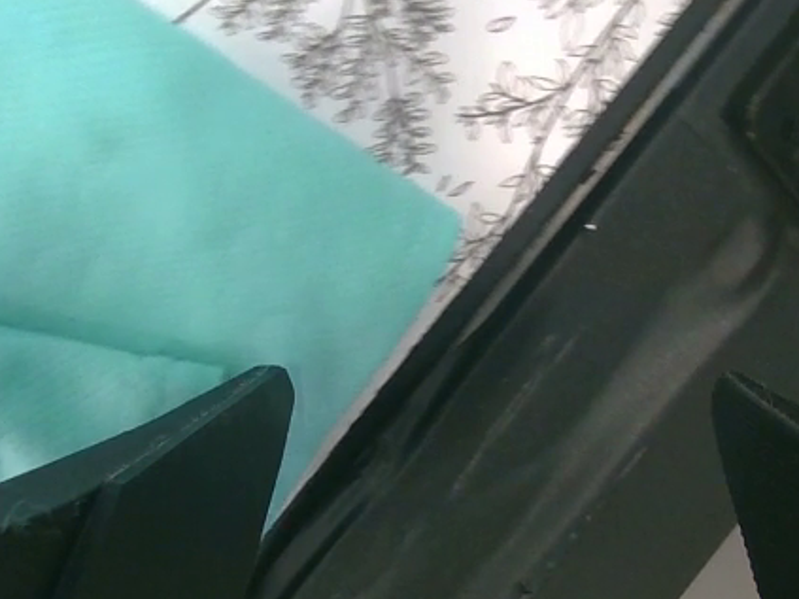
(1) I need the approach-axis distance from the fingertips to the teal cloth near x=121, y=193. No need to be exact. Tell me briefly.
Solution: Still 1 inch.
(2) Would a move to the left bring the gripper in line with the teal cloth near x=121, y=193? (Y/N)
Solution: Y
